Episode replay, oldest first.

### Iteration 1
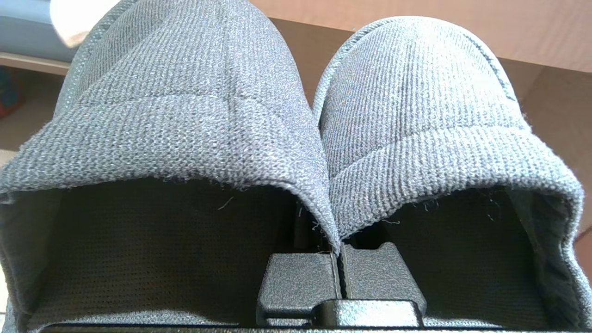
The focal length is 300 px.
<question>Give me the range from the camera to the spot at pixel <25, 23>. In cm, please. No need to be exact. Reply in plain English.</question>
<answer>About 61 cm.</answer>
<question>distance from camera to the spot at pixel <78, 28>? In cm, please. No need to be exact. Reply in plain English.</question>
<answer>Estimated at 60 cm.</answer>

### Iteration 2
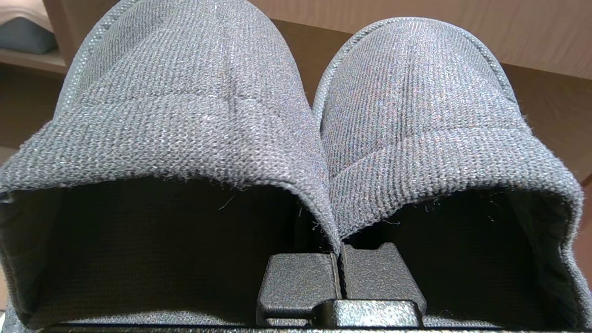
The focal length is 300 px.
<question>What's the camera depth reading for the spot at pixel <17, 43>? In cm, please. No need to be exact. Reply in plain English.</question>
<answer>It's about 63 cm away.</answer>
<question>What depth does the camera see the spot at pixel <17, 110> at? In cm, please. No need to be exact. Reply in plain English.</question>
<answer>Looks like 101 cm.</answer>
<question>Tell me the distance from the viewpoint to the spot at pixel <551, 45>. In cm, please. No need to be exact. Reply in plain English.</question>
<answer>51 cm, roughly.</answer>

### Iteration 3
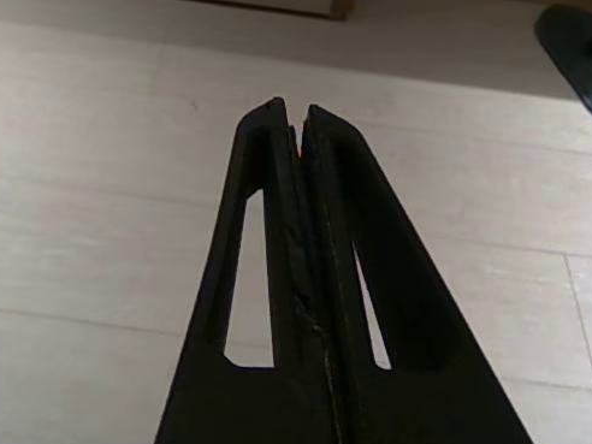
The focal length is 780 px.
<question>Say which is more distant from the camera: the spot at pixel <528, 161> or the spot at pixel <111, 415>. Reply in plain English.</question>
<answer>Looks like the spot at pixel <528, 161>.</answer>
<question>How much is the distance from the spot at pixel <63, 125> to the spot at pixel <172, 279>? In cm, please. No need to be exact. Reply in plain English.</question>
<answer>Approximately 29 cm.</answer>
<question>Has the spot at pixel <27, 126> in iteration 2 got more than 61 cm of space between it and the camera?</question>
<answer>yes</answer>
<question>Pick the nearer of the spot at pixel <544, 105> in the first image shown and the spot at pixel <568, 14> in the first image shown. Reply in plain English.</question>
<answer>Pretty sure it's the spot at pixel <568, 14> in the first image shown.</answer>
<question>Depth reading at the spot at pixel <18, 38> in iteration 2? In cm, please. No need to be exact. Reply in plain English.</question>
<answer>Around 63 cm.</answer>
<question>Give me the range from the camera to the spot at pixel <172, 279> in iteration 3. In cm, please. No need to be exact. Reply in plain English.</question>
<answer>About 91 cm.</answer>
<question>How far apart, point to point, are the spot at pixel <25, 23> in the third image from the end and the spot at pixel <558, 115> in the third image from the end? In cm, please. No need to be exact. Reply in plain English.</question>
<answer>148 cm or so.</answer>
